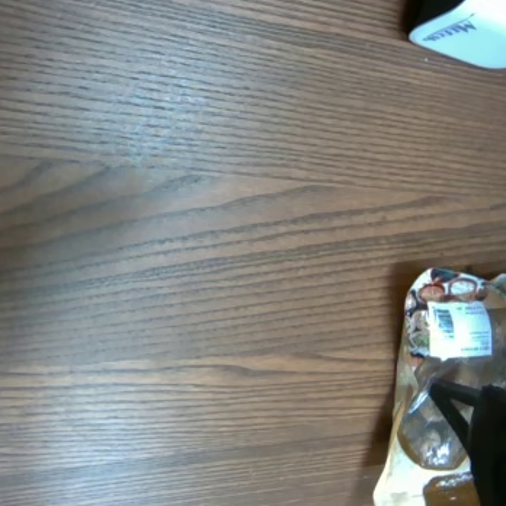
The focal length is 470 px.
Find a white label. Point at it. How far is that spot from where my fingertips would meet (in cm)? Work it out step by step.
Where the fingertips would meet: pixel (209, 412), depth ≈ 9.5 cm
White label: pixel (458, 319), depth ≈ 33.8 cm
Forward = object depth - fingertip depth = 33.8 - 9.5 = 24.3 cm
Right of the fingertips ≈ 17.7 cm
Down from the fingertips ≈ 1.9 cm
Straight-line distance = sqrt(forward^2 + right^2 + down^2) = sqrt(24.3^2 + 17.7^2 + 1.9^2) = 30.1 cm
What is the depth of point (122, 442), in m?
0.310
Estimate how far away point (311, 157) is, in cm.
30.2
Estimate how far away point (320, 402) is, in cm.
35.6
